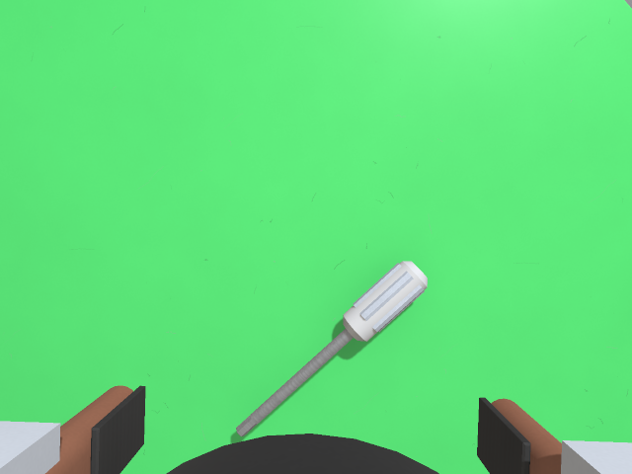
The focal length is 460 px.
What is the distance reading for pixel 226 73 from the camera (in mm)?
220

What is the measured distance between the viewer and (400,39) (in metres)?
0.217

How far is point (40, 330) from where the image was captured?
0.756 ft

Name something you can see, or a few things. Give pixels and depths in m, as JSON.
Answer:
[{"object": "screwdriver", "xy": [356, 325], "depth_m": 0.210}]

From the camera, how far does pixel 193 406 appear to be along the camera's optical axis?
23.2 centimetres

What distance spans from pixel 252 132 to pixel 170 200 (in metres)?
0.052

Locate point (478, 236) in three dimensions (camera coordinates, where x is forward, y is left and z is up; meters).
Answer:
(0.224, -0.079, 0.000)

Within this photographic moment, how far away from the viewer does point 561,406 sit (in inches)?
9.03

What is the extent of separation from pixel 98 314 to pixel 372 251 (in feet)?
0.460

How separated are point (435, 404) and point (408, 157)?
0.405ft

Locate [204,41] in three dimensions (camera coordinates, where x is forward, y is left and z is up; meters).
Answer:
(0.219, 0.053, 0.093)

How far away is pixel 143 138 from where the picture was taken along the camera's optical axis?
0.222m

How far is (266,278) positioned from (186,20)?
0.129 metres

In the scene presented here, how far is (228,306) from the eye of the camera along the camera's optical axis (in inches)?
8.98

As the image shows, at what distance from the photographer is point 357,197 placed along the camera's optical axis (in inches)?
8.78
